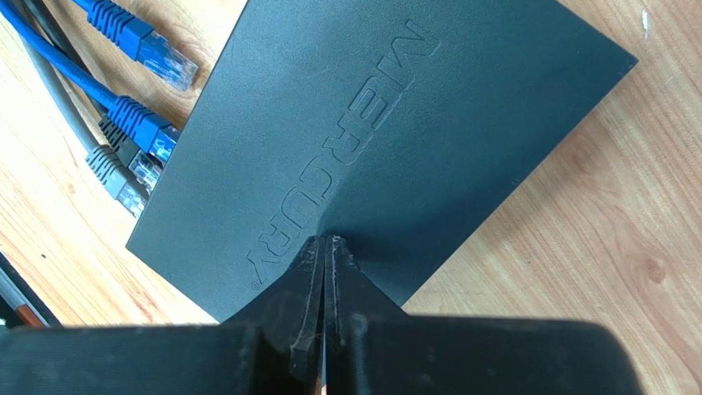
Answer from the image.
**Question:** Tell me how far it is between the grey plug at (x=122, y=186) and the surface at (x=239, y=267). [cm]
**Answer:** roughly 6.5 centimetres

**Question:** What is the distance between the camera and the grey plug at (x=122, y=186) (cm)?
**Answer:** 17.8 centimetres, roughly.

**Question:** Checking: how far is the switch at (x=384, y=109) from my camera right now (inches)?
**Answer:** Looks like 5.2 inches.

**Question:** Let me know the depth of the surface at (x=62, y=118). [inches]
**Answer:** The camera is 7.6 inches from the surface at (x=62, y=118).

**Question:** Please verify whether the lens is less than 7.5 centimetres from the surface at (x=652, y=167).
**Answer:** nope

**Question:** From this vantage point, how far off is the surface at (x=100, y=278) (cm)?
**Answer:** Around 21.8 centimetres.

